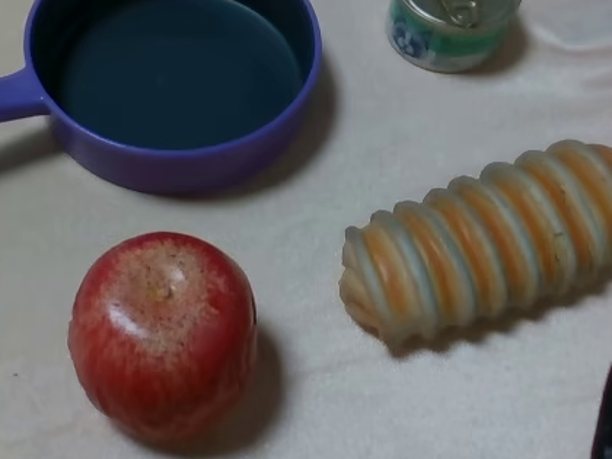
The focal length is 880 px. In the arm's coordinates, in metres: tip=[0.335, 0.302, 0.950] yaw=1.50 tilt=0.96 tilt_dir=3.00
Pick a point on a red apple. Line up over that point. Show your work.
Red apple: at (165, 331)
Spot straight below the gripper: below the picture
Error right in the picture ~ 0.002 m
Error up in the picture ~ 0.091 m
Picture right, in the arm's axes = (cos(yaw), sin(yaw)) = (cos(1.50), sin(1.50)) = (0.071, 0.997)
Picture up, in the arm's axes = (-sin(yaw), cos(yaw)) = (-0.997, 0.071)
Move = error right * picture right + error up * picture up = 0.002 * (0.071, 0.997) + 0.091 * (-0.997, 0.071) = (-0.091, 0.008) m
New position = tip + move = (0.335, 0.302) + (-0.091, 0.008) = (0.244, 0.310) m
Length of the move = sqrt((-0.091)**2 + 0.008**2) = 0.091 m
Lined up already (within 0.02 m)? 0.091 >= 0.02, so no
